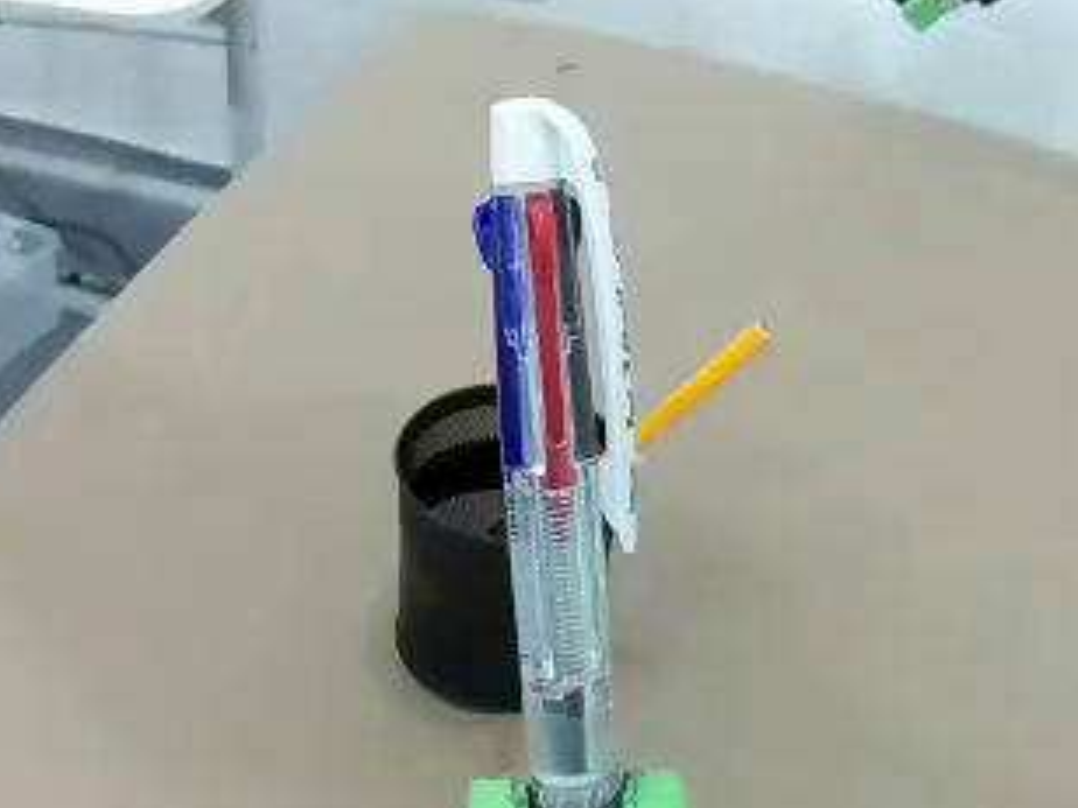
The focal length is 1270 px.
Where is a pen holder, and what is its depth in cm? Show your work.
Pixel: (453, 575)
Edge pixels: (439, 395), (461, 706)
Apparent size = √((461 − 439)² + (706 − 395)²) = 312 px
Physical size ≈ 11.8 cm
Distance = focal length × physical size / apparent size = 1270 × 11.8 / 312 = 48.0 cm
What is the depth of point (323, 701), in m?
0.478
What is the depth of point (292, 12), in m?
2.057
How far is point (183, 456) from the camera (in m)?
0.566
